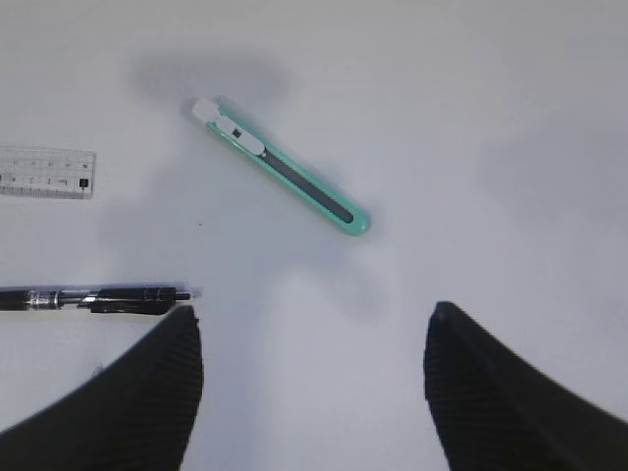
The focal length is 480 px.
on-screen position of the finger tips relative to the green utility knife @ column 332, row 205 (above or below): below
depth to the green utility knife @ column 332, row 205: 29.1cm
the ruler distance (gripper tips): 25.0cm
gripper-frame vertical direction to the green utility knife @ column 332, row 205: down
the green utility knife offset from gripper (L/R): 1.6cm to the right
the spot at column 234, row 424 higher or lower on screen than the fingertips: lower
